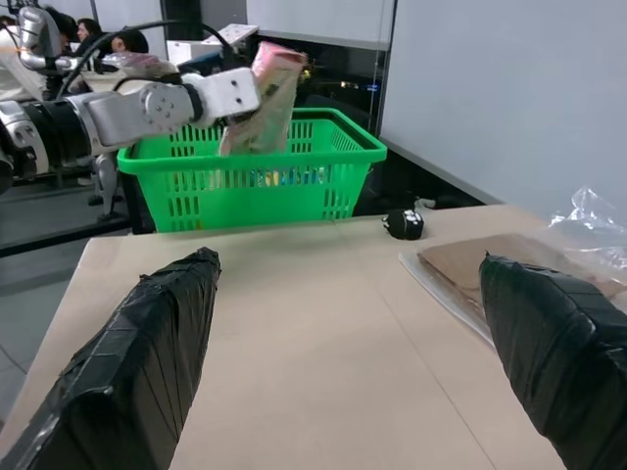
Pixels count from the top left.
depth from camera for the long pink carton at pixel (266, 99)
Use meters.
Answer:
about 0.490 m
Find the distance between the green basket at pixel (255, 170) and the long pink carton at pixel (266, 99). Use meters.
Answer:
about 0.127 m
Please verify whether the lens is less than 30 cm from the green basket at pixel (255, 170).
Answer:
no
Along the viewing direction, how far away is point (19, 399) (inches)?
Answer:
about 13.1 in
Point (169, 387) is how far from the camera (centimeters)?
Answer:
about 6.9 cm
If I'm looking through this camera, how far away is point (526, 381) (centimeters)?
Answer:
about 7.9 cm
